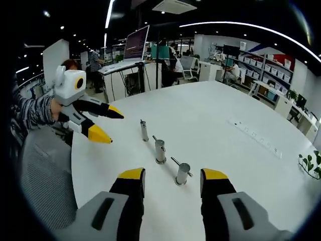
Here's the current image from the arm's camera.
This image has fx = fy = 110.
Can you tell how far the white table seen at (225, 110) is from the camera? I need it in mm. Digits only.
459

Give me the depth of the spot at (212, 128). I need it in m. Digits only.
0.350

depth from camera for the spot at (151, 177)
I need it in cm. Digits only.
21.1

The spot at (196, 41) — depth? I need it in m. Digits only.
4.377

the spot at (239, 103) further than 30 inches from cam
No

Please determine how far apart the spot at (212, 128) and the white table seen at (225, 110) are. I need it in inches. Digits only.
7.1

